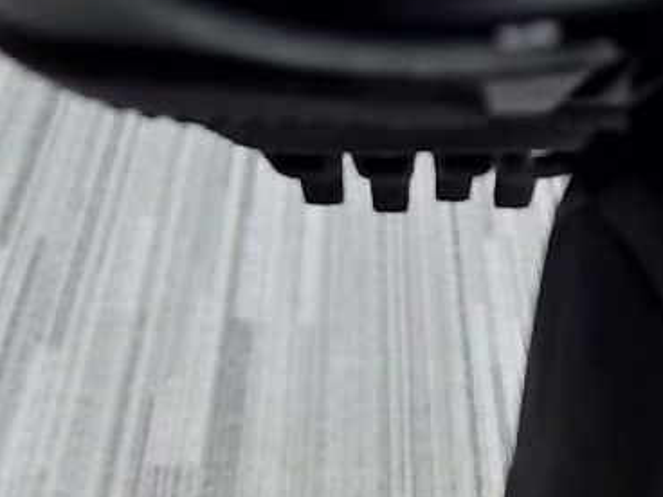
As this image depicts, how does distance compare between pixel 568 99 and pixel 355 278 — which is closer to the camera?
pixel 568 99

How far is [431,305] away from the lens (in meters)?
0.65

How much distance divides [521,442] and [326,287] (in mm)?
564

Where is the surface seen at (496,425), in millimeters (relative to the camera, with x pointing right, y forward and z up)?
(188, 593, -205)

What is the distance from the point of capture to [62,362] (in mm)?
566

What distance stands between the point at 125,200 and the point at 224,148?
0.427 feet

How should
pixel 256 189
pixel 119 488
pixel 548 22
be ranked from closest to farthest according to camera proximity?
pixel 548 22
pixel 119 488
pixel 256 189

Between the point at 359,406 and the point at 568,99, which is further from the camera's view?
the point at 359,406

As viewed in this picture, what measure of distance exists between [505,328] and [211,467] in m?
0.36

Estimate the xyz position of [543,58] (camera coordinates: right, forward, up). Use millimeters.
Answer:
(18, 43, 16)

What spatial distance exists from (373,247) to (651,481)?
63.2cm

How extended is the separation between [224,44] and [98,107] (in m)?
0.72

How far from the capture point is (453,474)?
56.5 cm

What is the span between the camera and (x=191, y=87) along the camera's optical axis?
0.184 feet

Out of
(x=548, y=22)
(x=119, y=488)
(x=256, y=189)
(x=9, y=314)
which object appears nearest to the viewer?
(x=548, y=22)

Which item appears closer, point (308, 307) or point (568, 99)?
point (568, 99)

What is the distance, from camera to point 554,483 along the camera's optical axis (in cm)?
6.0

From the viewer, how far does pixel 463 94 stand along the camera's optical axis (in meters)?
0.05

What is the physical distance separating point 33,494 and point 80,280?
19.9cm

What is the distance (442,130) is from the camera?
0.188ft

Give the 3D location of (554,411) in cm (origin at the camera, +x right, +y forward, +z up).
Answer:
(2.6, 6.0, -1.9)

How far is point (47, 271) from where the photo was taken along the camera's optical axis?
0.60 m

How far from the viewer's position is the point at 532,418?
0.226 feet
